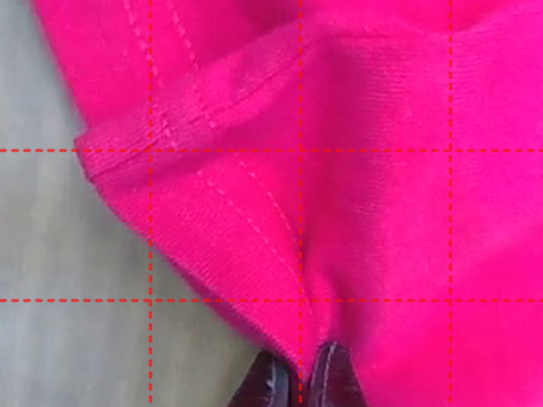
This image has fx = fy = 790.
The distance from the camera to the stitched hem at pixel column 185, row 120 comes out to 13.9 cm.
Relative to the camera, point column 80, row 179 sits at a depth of 14.7 cm.
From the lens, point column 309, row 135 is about 14.3 cm away.
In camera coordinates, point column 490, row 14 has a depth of 14.1 cm.
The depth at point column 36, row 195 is 14.7 cm.
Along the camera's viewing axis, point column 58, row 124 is 14.6 cm out.
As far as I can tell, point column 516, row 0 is 14.1 cm from the camera.
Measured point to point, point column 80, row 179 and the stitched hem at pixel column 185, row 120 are 2.4 cm apart.
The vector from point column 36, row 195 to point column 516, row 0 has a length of 9.4 cm.
